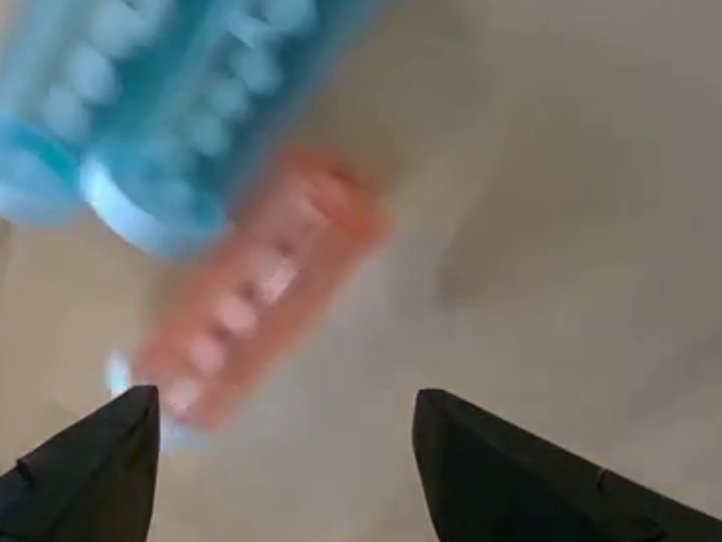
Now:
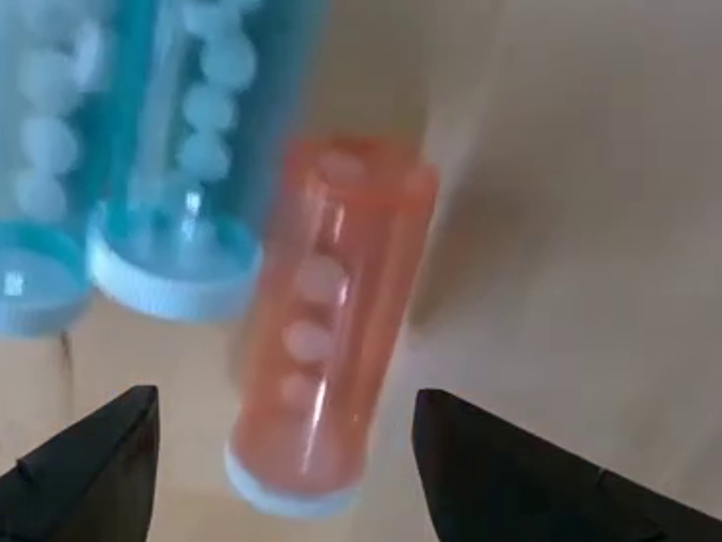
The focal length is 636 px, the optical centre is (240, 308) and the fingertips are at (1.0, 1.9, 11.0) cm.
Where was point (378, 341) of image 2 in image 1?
[288, 331]
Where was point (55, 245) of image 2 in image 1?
[54, 156]
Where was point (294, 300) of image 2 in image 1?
[234, 273]
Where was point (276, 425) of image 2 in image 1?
[172, 368]
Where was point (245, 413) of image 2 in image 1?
[149, 345]
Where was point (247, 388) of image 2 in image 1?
[160, 325]
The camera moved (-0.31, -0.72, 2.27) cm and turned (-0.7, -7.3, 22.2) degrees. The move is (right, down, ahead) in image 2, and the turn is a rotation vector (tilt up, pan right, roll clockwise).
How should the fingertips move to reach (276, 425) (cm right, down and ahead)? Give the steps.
Match in image 1: (172, 368)
Lens distortion: small
With the camera's turn undone = (172, 368) rotated by (0.7, 7.3, -22.2) degrees = (277, 366)
Disparity in y = 366 - 425 = -59 px
Pixels from centre = 366 - 308 = 58 px
Depth = (focal length · move down - pixels from centre · move ahead) / disparity = (636 · (-0.72) - 58 · 2.27) / (-59) = (-457.92 - 131.66) / (-59) = -589.58 / (-59) = 10.0 cm
Right of the camera = (x - centre x) · depth / focal length = (276 - 240) · 10.0 / 636 = 0.6 cm
Down from the camera = (y - centre y) · depth / focal length = (425 - 308) · 10.0 / 636 = 1.8 cm
From the fingertips = (right, down, depth) - fingertips = (0.6, 1.8, 10.0) - (1.0, 1.9, 11.0) = (-0.4, -0.1, -1.0) cm
Between the fingers? yes
